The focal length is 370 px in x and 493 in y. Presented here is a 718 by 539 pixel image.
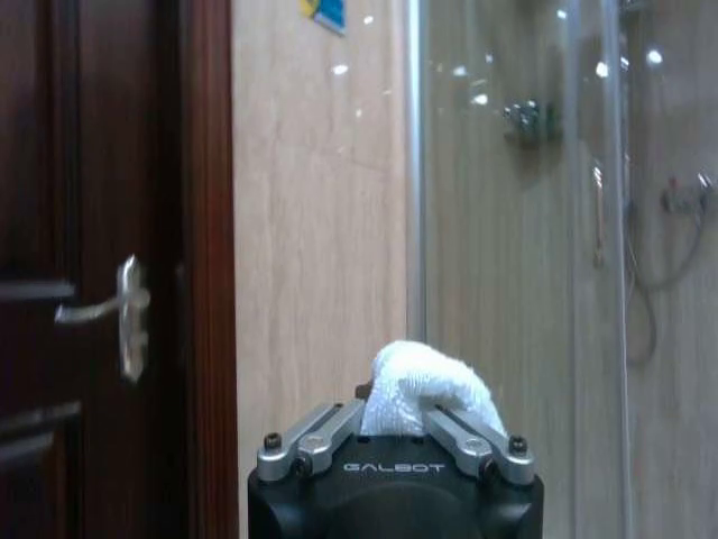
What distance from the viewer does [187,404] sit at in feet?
1.932

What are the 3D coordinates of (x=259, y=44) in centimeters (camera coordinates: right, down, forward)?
(-19.3, -31.6, 66.9)

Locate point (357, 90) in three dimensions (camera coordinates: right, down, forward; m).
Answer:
(-0.017, -0.320, 0.850)

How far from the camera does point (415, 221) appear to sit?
0.967 metres

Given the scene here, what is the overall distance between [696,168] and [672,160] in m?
0.068

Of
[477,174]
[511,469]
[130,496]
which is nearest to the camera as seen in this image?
[511,469]

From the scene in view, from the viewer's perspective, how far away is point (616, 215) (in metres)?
0.735

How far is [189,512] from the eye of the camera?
58.9 centimetres

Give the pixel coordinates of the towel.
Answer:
(423, 387)

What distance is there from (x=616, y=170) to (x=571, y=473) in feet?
1.519

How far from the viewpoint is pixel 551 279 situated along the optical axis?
0.762 m

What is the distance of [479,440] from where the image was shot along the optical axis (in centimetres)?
12.4

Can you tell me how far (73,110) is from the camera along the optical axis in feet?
1.806

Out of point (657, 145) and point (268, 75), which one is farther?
point (657, 145)

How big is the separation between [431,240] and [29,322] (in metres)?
0.796

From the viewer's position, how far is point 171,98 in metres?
0.605

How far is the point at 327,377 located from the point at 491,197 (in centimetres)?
48.6

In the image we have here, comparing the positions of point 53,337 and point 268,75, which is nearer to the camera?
point 53,337
